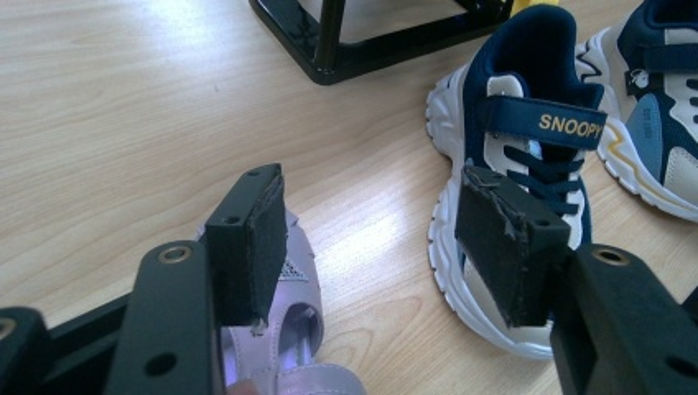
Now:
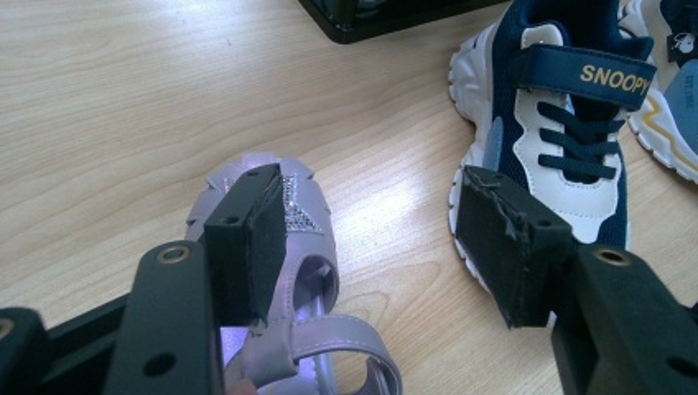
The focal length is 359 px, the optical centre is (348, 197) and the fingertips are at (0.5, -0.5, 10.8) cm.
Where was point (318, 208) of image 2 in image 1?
[302, 253]
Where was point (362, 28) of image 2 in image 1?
[343, 71]
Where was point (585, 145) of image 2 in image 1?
[548, 185]
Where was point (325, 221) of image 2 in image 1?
[308, 266]
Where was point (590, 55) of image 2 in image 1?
[546, 105]
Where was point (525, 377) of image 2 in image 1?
out of view
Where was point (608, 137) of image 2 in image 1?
[569, 176]
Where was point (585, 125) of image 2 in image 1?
[547, 166]
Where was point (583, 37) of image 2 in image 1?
[544, 81]
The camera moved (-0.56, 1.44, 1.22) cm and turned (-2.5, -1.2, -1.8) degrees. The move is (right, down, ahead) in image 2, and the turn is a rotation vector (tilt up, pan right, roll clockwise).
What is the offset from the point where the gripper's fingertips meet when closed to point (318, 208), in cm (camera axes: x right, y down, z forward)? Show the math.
In image 1: (302, 253)
Lens distortion: small
With the camera's turn undone = (302, 253) rotated by (2.5, 1.2, 1.8) degrees = (308, 236)
Parallax in y = 236 - 208 = 28 px
Pixels from centre = 236 - 197 = 39 px
Depth = (focal length * move down - pixels from centre * move ahead) / parallax = (359 * 1.44 - 39 * 1.22) / 28 = (516.96 - 47.58) / 28 = 469.38 / 28 = 16.8 cm
Right of the camera = (x - centre x) * depth / focal length = (318 - 348) * 16.8 / 359 = -1.4 cm
Down from the camera = (y - centre y) * depth / focal length = (208 - 197) * 16.8 / 359 = 0.5 cm
From the fingertips = (right, down, depth) - fingertips = (-1.4, 0.5, 16.8) - (0.5, -0.5, 10.8) = (-1.9, 1.0, 6.0) cm
Between the fingers? no
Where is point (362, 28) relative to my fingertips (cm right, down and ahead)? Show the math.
In image 1: (343, 71)
Lens distortion: small
With the camera's turn undone = (343, 71) rotated by (2.5, 1.2, 1.8) degrees = (355, 53)
Parallax in y = 53 - 28 = 25 px
Pixels from centre = 53 - 197 = -144 px
Depth = (focal length * move down - pixels from centre * move ahead) / parallax = (359 * 1.44 - (-144) * 1.22) / 25 = (516.96 - (-175.68)) / 25 = 692.64 / 25 = 27.7 cm
Right of the camera = (x - centre x) * depth / focal length = (362 - 348) * 27.7 / 359 = 1.1 cm
Down from the camera = (y - centre y) * depth / focal length = (28 - 197) * 27.7 / 359 = -13.0 cm
From the fingertips = (right, down, depth) - fingertips = (1.1, -13.0, 27.7) - (0.5, -0.5, 10.8) = (0.6, -12.5, 16.9) cm
Between the fingers? no
